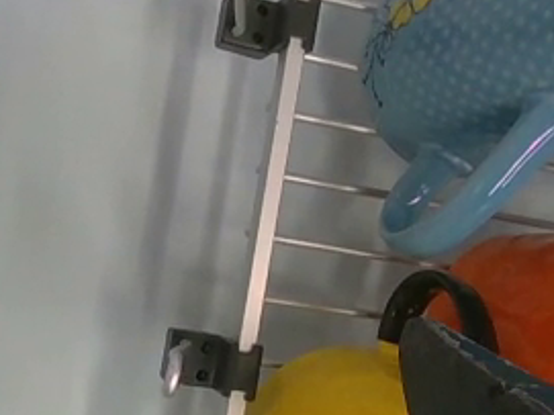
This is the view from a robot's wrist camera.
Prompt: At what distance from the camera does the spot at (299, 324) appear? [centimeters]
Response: 35.0 cm.

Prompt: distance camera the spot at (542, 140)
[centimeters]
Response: 24.5 cm.

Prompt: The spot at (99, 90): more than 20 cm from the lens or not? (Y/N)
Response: Y.

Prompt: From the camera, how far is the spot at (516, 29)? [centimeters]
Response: 24.4 cm.

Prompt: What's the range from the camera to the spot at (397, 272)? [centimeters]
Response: 36.6 cm.

